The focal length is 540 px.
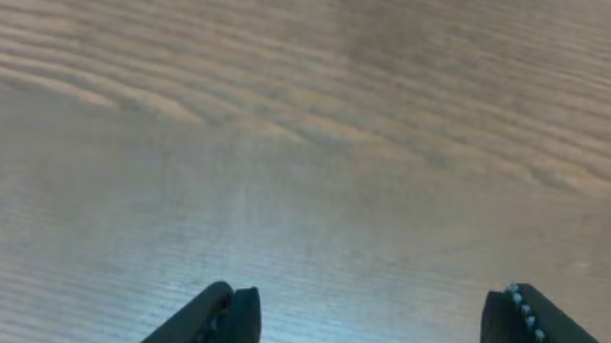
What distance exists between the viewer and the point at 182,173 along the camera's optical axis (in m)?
0.389

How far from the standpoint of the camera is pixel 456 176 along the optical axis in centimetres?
38.7

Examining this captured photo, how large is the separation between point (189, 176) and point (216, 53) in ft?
0.292

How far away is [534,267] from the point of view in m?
0.384

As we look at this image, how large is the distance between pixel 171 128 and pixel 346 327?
0.185 metres

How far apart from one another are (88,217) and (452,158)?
0.257 m

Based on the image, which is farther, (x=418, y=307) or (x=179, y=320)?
(x=418, y=307)

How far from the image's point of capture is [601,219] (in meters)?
0.384

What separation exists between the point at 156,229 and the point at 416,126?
19.6 centimetres

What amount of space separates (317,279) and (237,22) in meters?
0.192

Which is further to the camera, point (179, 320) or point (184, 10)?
point (184, 10)

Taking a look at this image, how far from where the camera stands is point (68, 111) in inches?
15.40

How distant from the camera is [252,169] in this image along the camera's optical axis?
1.275 ft

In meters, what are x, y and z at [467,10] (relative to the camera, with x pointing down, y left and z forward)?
(-0.123, -0.124, 0.391)

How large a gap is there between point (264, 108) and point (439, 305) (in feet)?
0.618

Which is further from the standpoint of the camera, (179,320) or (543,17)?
(543,17)

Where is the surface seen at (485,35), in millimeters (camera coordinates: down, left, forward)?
(-103, -138, 390)

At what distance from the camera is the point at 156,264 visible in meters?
0.387

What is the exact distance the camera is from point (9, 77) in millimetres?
393

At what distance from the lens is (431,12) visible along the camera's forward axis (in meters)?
0.391

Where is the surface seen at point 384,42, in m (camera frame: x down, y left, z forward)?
(-0.096, -0.059, 0.391)
